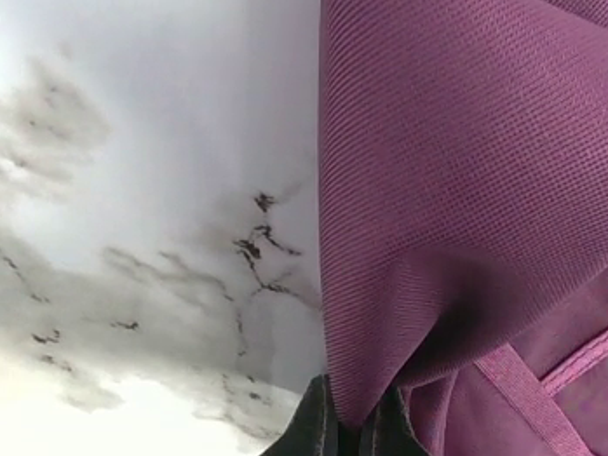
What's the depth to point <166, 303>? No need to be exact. 0.13 m
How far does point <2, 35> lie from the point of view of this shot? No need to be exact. 0.10 m
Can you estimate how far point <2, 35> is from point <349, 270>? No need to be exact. 0.06 m
